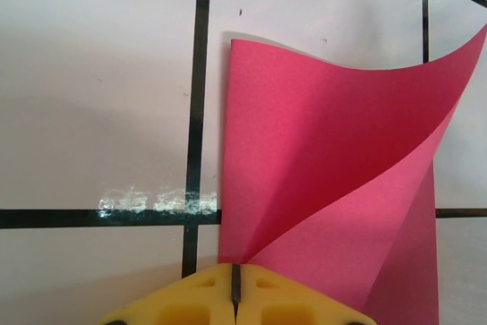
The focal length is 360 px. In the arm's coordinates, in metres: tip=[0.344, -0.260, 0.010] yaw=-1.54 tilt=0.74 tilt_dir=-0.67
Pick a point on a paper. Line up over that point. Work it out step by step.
Paper: pixel (331, 144)
Where the gripper would land: (230, 279)
Error right in the image ≈ 0.034 m
Error up in the image ≈ 0.038 m
Image right, in the arm's axes = (cos(yaw), sin(yaw)) = (cos(-1.54), sin(-1.54)) = (0.031, -1.000)
Image up, in the arm's axes = (-sin(yaw), cos(yaw)) = (1.000, 0.031)
Move = error right × image right + error up × image up = 0.034 × (0.031, -1.000) + 0.038 × (1.000, 0.031) = (0.039, -0.033) m
Goal = tip + move = (0.344, -0.260) + (0.039, -0.033) = (0.383, -0.293) m
Length of the move = √(0.039² + (-0.033)²) = 0.051 m
Lined up to begin with (within 0.02 m)? 0.051 ≥ 0.02, so no
